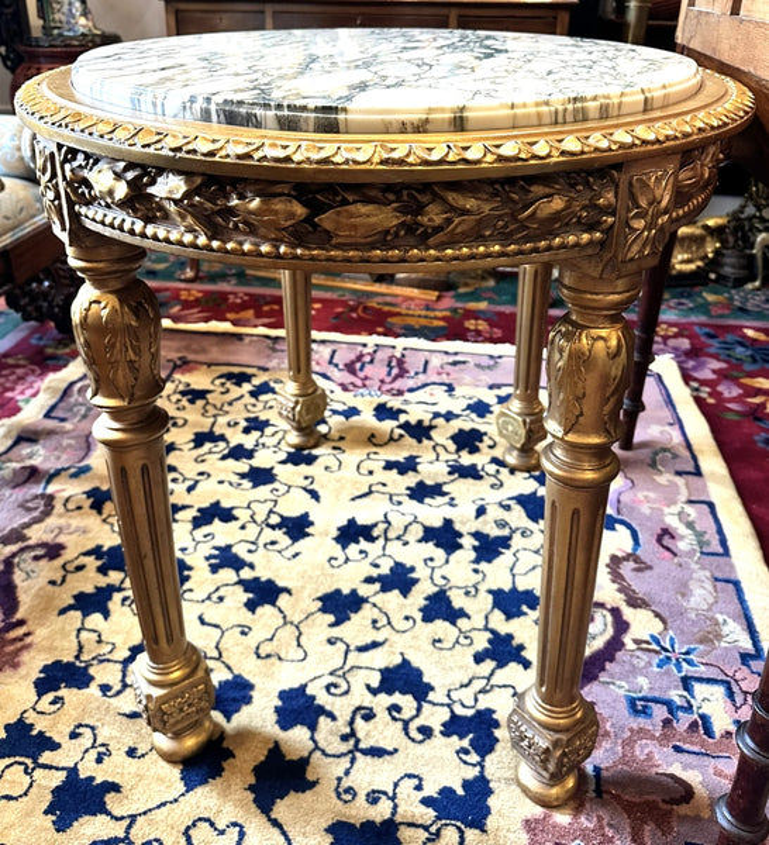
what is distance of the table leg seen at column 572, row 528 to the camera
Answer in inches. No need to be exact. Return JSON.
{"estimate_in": 47}
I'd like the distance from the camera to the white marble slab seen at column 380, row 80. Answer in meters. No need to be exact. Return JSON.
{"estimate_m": 1.09}
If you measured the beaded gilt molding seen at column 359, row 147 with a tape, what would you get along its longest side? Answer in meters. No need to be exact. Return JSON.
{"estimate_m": 0.57}
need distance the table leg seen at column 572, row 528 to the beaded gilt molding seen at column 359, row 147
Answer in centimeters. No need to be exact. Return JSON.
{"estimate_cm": 43}
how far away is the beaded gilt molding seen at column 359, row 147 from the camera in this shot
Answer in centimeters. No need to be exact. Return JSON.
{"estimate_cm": 98}
